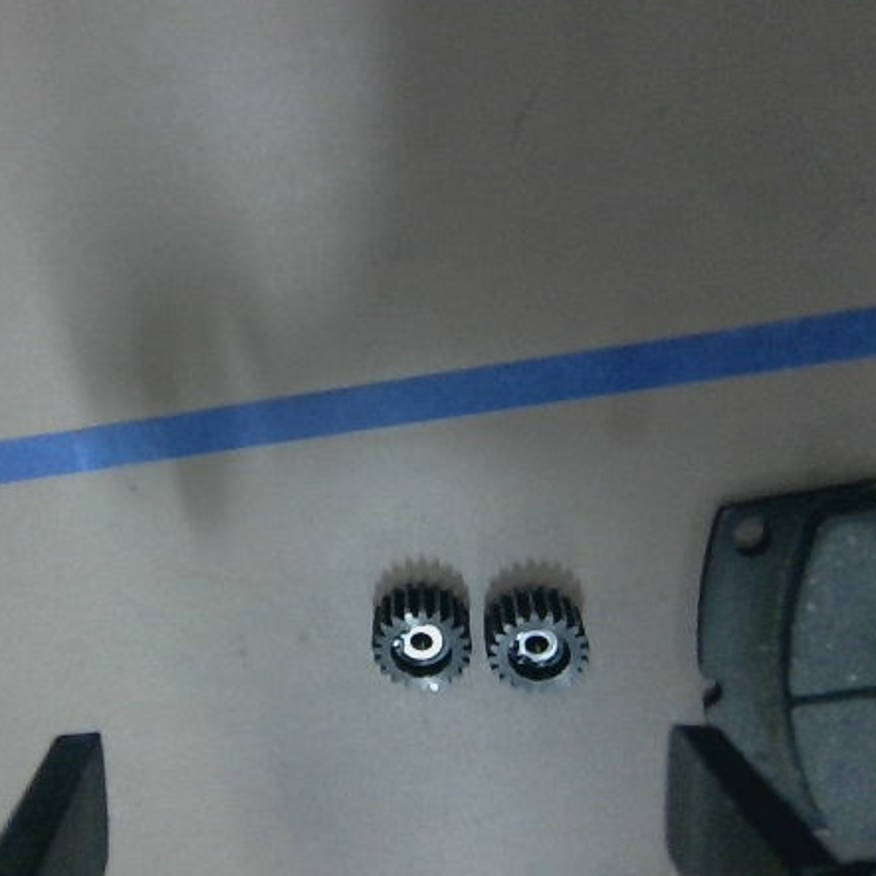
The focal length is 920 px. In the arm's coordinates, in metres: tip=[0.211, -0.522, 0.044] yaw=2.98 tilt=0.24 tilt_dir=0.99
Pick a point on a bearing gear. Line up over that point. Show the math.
Bearing gear: pixel (534, 629)
Spot straight below the gripper: (385, 621)
Error right in the image ~ 0.031 m
Error up in the image ~ 0.001 m
Image right, in the arm's axes = (cos(yaw), sin(yaw)) = (cos(2.98), sin(2.98)) = (-0.987, 0.161)
Image up, in the arm's axes = (-sin(yaw), cos(yaw)) = (-0.161, -0.987)
Move = error right * image right + error up * image up = 0.031 * (-0.987, 0.161) + 0.001 * (-0.161, -0.987) = (-0.031, 0.004) m
New position = tip + move = (0.211, -0.522) + (-0.031, 0.004) = (0.180, -0.518) m
Length of the move = sqrt((-0.031)**2 + 0.004**2) = 0.031 m
Lined up before the move (within 0.02 m)? 0.031 >= 0.02, so no
